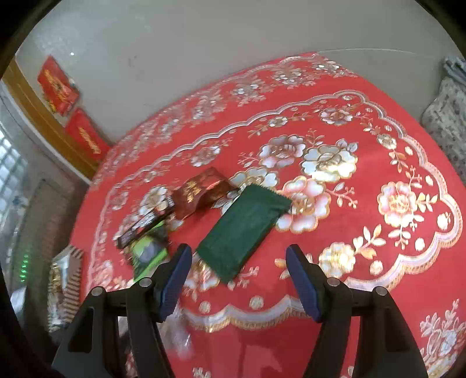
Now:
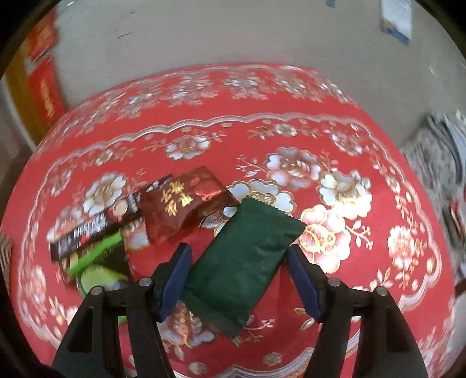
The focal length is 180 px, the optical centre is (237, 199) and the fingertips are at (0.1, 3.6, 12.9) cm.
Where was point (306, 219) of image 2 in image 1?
[287, 189]
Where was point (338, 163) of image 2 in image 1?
[324, 137]
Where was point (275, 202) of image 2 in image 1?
[264, 181]
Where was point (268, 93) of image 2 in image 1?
[267, 92]
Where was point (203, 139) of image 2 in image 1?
[216, 147]
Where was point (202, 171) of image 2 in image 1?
[209, 170]
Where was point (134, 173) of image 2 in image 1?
[171, 182]
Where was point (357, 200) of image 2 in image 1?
[340, 165]
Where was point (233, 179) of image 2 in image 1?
[235, 171]
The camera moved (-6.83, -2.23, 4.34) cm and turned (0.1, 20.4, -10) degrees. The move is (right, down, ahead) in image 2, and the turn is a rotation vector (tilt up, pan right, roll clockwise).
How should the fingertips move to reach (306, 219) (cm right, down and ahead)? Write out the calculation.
In image 1: (287, 189)
Lens distortion: small
Without the rotation = (287, 189) rotated by (-0.1, -20.4, 10) degrees = (223, 193)
Shift in x = 223 − 306 = -83 px
Pixels from centre = 223 − 237 = -14 px
Depth = (focal length × move right − pixels from centre × move ahead) / shift = (180 × (-6.83) − (-14) × 4.34) / (-83) = (-1229.4 − (-60.76)) / (-83) = -1168.64 / (-83) = 14.1 cm
Right of the camera ≈ 5.8 cm
Down from the camera ≈ 1.6 cm
From the fingertips = (right, down, depth) − fingertips = (5.8, 1.6, 14.1) − (0.1, 3.6, 12.9) = (5.7, -2.0, 1.2) cm
Between the fingers? no
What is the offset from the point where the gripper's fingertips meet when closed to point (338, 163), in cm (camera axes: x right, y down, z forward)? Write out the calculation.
In image 1: (324, 137)
Lens distortion: noticeable, but triangulation still works here
Without the rotation = (324, 137) rotated by (-0.1, -20.4, 10) degrees = (262, 153)
Shift in x = 262 − 338 = -76 px
Pixels from centre = 262 − 237 = 25 px
Depth = (focal length × move right − pixels from centre × move ahead) / shift = (180 × (-6.83) − 25 × 4.34) / (-76) = (-1229.4 − 108.5) / (-76) = -1337.9 / (-76) = 17.6 cm
Right of the camera ≈ 11.4 cm
Down from the camera ≈ -4.1 cm
From the fingertips = (right, down, depth) − fingertips = (11.4, -4.1, 17.6) − (0.1, 3.6, 12.9) = (11.3, -7.7, 4.7) cm
Between the fingers? no
